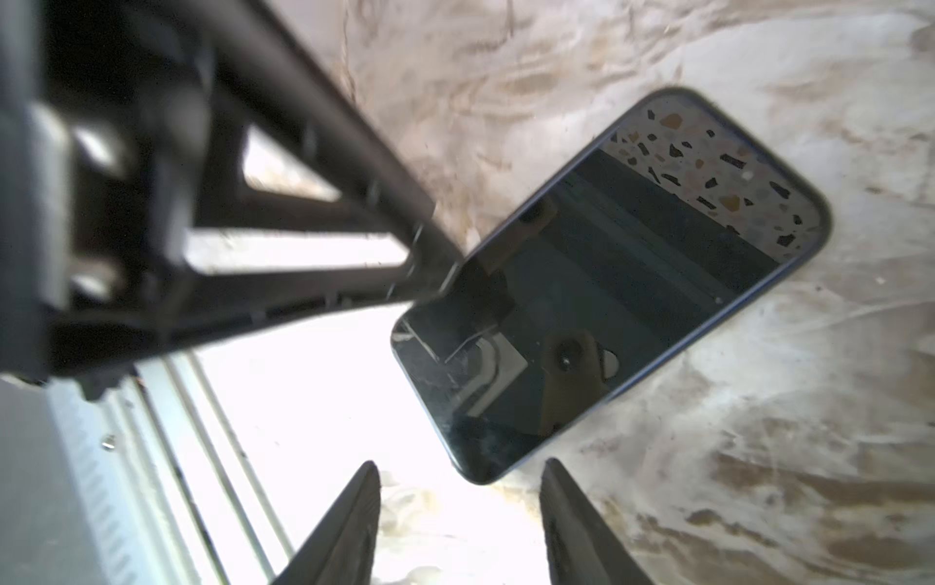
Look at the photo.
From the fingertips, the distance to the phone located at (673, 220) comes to 114 mm.
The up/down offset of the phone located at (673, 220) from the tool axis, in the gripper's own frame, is 54 mm up.
